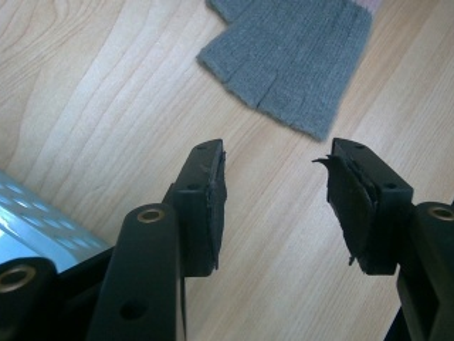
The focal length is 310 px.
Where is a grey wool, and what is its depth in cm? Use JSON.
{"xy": [283, 57], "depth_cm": 20.1}
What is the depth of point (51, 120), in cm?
17.5
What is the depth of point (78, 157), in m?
0.174
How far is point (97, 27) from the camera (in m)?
0.189
